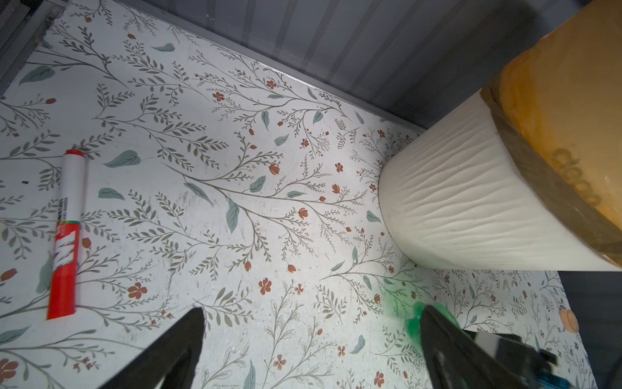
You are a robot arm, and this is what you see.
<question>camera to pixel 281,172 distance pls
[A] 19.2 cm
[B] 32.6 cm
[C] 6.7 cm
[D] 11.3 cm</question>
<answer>[B]</answer>
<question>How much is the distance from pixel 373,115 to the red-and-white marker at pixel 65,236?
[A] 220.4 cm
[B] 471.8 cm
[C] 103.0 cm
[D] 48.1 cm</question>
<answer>[D]</answer>
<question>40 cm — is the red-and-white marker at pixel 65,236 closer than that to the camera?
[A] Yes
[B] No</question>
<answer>[A]</answer>
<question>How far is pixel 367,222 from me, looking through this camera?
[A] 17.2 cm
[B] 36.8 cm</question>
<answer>[B]</answer>
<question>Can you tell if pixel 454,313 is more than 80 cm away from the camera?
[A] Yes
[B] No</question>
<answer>[B]</answer>
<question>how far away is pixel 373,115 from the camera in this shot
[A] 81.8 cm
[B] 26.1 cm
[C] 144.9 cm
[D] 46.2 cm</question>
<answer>[D]</answer>
